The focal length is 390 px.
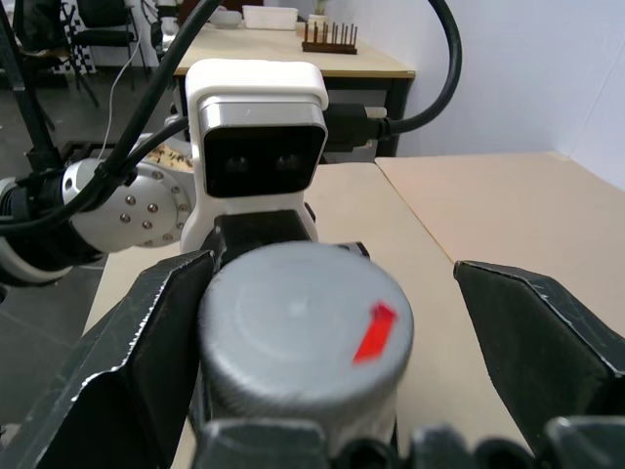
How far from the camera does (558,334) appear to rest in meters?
0.065

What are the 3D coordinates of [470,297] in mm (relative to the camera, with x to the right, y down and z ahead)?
(39, 15, 93)

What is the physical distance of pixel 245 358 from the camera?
0.075 m

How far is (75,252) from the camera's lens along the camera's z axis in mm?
234

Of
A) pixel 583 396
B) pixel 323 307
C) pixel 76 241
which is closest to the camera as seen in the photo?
pixel 583 396

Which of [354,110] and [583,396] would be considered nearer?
[583,396]

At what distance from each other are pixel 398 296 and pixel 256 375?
0.126 ft

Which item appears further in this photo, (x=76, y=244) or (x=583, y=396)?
(x=76, y=244)

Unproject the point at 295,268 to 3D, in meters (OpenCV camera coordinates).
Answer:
(-0.003, 0.008, 0.095)

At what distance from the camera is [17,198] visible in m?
0.216

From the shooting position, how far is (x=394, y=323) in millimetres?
84

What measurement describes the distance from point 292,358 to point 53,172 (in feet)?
0.714

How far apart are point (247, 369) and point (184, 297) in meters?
0.018

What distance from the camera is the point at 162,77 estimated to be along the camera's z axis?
13.1 centimetres

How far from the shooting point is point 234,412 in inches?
2.87

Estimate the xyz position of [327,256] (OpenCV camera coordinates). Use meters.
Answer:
(0.005, 0.006, 0.099)

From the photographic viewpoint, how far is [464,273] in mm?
95

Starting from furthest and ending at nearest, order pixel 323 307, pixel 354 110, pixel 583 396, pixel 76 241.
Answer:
pixel 76 241, pixel 354 110, pixel 323 307, pixel 583 396

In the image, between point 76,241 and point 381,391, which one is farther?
point 76,241

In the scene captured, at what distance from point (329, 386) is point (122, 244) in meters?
0.199

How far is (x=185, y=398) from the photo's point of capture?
0.072 meters

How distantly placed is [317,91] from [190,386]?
9.9 centimetres
